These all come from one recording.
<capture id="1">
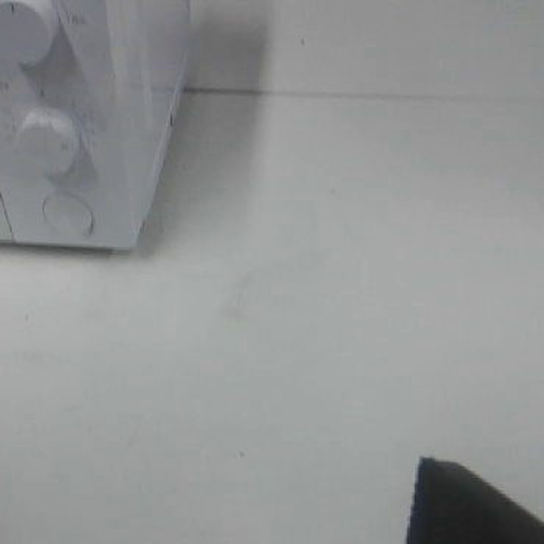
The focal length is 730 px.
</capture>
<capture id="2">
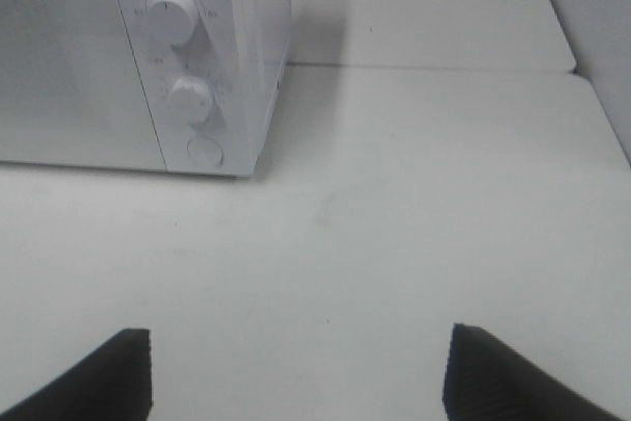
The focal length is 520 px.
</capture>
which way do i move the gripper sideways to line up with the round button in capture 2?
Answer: left
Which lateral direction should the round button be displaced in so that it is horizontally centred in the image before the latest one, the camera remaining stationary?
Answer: right
